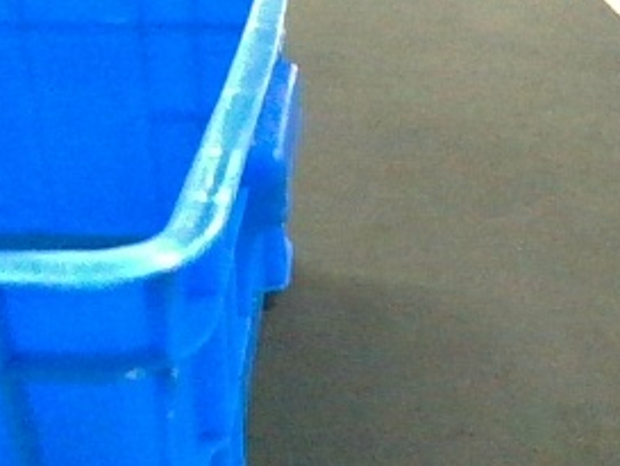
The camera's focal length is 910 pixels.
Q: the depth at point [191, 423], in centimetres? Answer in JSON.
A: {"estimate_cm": 24.8}
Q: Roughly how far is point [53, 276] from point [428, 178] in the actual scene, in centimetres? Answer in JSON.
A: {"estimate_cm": 52.0}
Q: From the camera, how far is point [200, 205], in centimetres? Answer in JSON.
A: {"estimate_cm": 22.8}
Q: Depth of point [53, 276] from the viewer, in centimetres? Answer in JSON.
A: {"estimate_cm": 20.1}
